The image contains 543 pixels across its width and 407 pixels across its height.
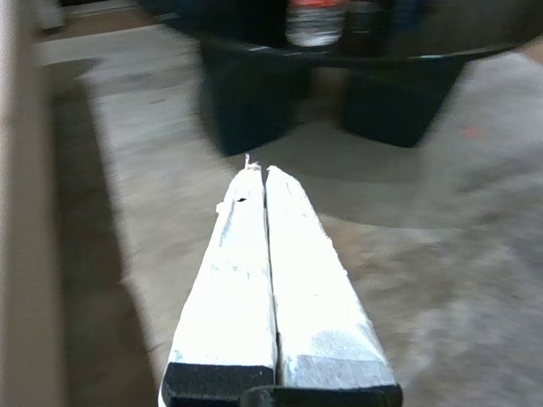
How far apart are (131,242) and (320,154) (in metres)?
0.56

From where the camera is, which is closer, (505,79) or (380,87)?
(380,87)

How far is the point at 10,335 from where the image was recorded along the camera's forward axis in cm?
35.3

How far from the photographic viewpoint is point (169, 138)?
1218 millimetres

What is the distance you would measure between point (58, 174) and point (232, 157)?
1.519 feet

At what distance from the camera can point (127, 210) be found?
3.332 ft

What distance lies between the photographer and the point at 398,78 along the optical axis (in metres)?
1.09

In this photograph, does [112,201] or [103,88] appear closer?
[112,201]

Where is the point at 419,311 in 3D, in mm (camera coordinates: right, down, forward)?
(282, 210, 869)

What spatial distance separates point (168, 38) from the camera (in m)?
1.66

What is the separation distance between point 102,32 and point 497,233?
157.9cm

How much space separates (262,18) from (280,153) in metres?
0.46

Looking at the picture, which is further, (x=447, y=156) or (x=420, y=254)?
(x=447, y=156)

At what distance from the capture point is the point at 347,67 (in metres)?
0.69

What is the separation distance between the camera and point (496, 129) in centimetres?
129.9

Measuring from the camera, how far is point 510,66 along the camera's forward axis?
5.029 feet

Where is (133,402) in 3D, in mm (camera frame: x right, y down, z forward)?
(-235, 338, 704)

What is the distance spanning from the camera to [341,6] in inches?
26.11

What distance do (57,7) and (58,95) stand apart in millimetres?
593

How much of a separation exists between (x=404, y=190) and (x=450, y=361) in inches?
17.08

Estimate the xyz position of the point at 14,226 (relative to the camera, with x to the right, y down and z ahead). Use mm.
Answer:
(-283, 26, 442)

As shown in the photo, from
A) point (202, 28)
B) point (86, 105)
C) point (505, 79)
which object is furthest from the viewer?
point (505, 79)

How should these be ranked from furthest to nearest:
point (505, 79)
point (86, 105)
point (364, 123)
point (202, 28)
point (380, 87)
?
point (505, 79)
point (86, 105)
point (364, 123)
point (380, 87)
point (202, 28)
